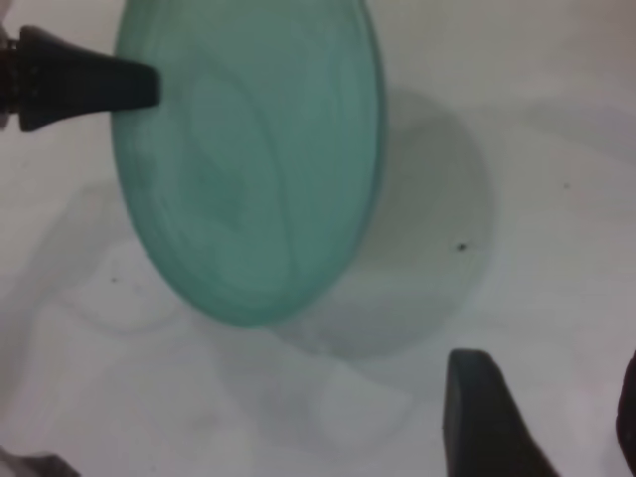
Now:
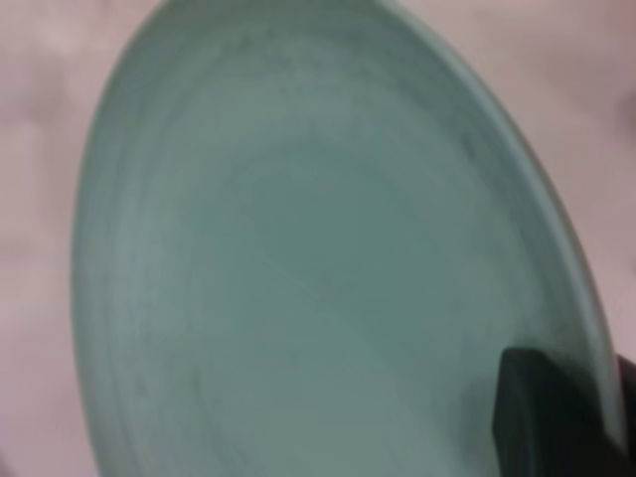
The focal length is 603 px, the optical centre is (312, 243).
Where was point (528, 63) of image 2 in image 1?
[587, 128]
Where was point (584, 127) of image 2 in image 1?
out of view
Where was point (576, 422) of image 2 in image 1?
on the gripper
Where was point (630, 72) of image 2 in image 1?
out of view
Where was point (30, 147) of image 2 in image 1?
[184, 325]
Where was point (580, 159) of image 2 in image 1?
out of view
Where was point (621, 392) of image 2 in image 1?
on the gripper
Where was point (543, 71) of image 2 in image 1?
[603, 130]
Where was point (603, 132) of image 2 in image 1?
out of view
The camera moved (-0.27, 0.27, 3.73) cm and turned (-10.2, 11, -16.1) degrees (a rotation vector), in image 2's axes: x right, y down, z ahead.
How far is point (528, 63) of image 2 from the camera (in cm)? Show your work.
In image 1: (587, 128)
Lens distortion: small
With the camera's turn undone = (587, 128) rotated by (10.2, -11, 16.1) degrees = (500, 90)
Disparity in x = 500 - 528 = -28 px
Pixels from centre = 500 - 312 = 188 px
Depth = (focal length * move right - pixels from centre * move ahead) / disparity = (603 * (-0.27) - 188 * 3.73) / (-28) = (-162.81 - 701.24) / (-28) = -864.05 / (-28) = 30.9 cm
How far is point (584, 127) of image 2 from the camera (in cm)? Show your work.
In image 1: out of view, so can't triangulate
Estimated depth ~ 28.5 cm
